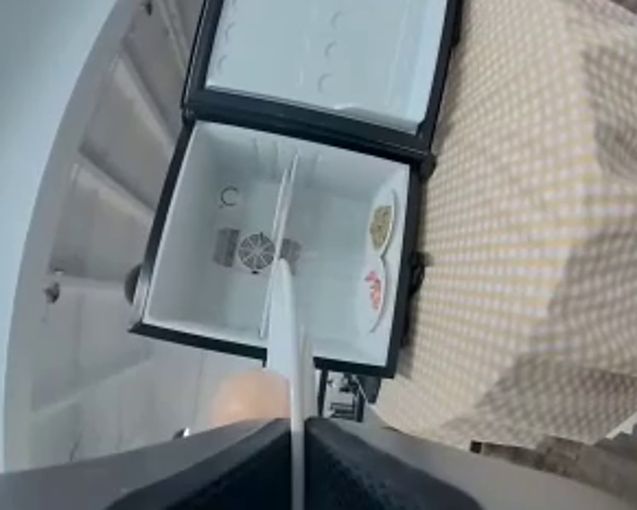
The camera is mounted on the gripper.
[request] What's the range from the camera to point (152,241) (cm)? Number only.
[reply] 52.4
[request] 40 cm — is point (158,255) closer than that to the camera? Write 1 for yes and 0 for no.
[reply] 0
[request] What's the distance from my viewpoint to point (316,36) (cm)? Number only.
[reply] 52.1
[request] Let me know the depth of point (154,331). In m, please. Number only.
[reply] 0.500
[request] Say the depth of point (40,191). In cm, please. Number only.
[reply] 124.1
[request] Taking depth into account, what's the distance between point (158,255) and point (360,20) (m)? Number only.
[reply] 0.539
